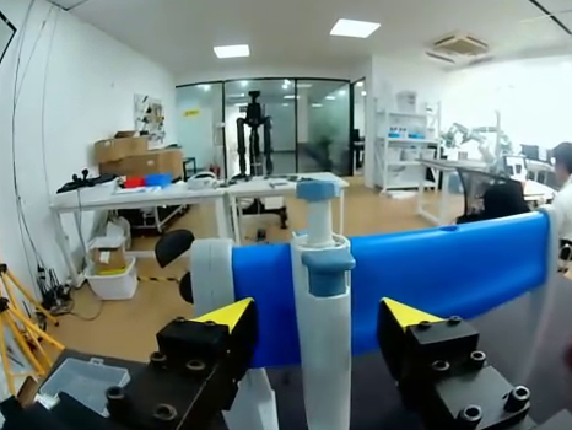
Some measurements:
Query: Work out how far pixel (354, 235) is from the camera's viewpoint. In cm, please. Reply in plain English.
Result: Pixel (354, 235) appears at a camera distance of 272.2 cm.
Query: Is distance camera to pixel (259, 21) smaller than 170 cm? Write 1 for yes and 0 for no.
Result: 0
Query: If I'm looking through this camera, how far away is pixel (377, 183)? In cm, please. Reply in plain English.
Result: In this image, the depth of pixel (377, 183) is roughly 454.4 cm.
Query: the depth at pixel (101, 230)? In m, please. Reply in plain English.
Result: The estimated depth of pixel (101, 230) from the camera is 2.391 m.
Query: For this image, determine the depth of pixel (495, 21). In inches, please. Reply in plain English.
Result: From the lens, pixel (495, 21) is about 63.9 in away.
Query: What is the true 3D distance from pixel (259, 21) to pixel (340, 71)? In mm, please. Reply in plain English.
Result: Pixel (259, 21) and pixel (340, 71) sit about 2883 mm from each other.
